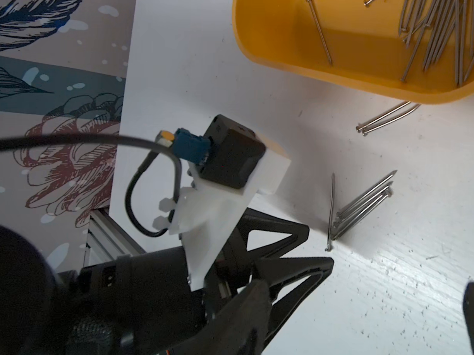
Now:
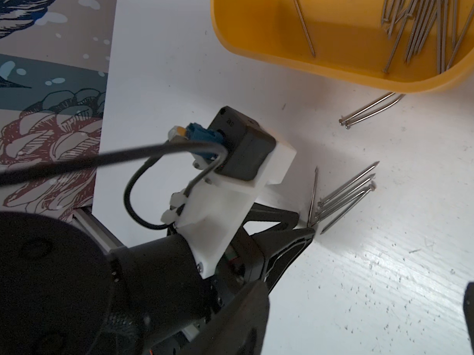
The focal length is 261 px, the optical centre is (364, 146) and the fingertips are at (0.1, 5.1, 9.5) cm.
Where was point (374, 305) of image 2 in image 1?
[391, 310]
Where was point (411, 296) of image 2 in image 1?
[428, 302]
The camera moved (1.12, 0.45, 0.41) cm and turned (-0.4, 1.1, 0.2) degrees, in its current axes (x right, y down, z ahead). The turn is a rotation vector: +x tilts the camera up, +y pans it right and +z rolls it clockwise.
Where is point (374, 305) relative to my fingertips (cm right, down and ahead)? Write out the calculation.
In image 1: (391, 310)
Lens distortion: small
Without the rotation = (391, 310) rotated by (0.4, -1.1, -0.2) degrees = (386, 307)
Parallax in x = 386 − 374 = 12 px
Pixels from centre = 386 − 364 = 22 px
Depth = (focal length × move right − pixels from centre × move ahead) ÷ parallax = (261 × 1.12 − 22 × 0.41) ÷ 12 = (292.32 − 9.02) ÷ 12 = 283.3 ÷ 12 = 23.6 cm
Right of the camera ≈ 0.9 cm
Down from the camera ≈ 13.5 cm
From the fingertips = (right, down, depth) − fingertips = (0.9, 13.5, 23.6) − (0.1, 5.1, 9.5) = (0.8, 8.4, 14.1) cm
Between the fingers? no
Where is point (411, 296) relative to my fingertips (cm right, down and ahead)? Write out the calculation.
In image 1: (428, 302)
Lens distortion: small
Without the rotation = (428, 302) rotated by (0.4, -1.1, -0.2) degrees = (423, 299)
Parallax in x = 423 − 411 = 12 px
Pixels from centre = 423 − 364 = 59 px
Depth = (focal length × move right − pixels from centre × move ahead) ÷ parallax = (261 × 1.12 − 59 × 0.41) ÷ 12 = (292.32 − 24.19) ÷ 12 = 268.13 ÷ 12 = 22.3 cm
Right of the camera ≈ 4.0 cm
Down from the camera ≈ 12.0 cm
From the fingertips = (right, down, depth) − fingertips = (4.0, 12.0, 22.3) − (0.1, 5.1, 9.5) = (3.9, 6.9, 12.8) cm
Between the fingers? no
